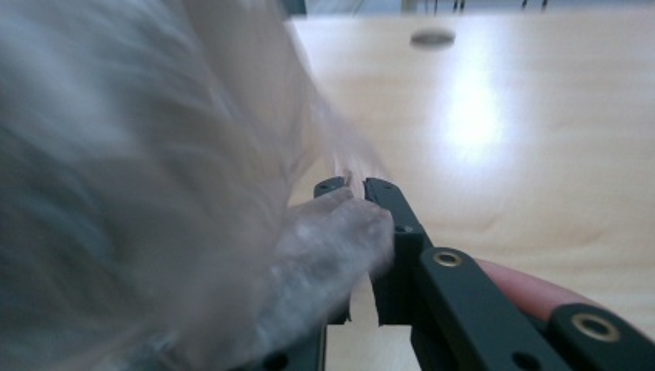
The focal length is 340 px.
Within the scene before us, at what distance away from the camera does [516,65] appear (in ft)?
1.05

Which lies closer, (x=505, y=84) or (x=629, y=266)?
(x=629, y=266)

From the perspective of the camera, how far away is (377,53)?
14.72 inches

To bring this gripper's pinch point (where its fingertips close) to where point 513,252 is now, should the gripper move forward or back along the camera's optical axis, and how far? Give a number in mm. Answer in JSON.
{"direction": "forward", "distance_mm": 66}

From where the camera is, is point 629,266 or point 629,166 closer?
point 629,266

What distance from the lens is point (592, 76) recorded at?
0.954 ft

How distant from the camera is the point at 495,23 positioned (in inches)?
15.54

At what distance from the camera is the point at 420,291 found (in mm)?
68

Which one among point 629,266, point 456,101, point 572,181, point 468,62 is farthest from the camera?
point 468,62

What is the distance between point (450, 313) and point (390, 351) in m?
0.11

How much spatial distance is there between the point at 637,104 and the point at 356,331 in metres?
0.28

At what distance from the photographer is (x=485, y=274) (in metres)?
0.06

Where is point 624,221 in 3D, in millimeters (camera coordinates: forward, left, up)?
(184, -164, -20)

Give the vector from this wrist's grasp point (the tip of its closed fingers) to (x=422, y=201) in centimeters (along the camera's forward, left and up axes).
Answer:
(9.9, -5.1, -0.4)

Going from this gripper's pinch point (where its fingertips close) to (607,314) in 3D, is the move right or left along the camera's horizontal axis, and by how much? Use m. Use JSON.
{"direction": "right", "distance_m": 0.037}

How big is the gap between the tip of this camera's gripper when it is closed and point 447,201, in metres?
0.12

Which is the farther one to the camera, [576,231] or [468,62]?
[468,62]

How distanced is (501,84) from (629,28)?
176mm

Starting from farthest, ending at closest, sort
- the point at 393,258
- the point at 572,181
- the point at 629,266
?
1. the point at 572,181
2. the point at 629,266
3. the point at 393,258

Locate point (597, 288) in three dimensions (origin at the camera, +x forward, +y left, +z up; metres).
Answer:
(0.160, -0.129, -0.049)

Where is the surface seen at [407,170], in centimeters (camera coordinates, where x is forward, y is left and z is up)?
(23.4, -5.6, 1.0)

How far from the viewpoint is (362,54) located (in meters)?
0.37

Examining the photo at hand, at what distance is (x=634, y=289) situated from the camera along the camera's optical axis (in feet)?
0.52

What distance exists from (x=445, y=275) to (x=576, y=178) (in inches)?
7.85

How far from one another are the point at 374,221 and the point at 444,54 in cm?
32.8

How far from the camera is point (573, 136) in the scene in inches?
9.38

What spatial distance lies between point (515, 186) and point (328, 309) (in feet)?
0.63
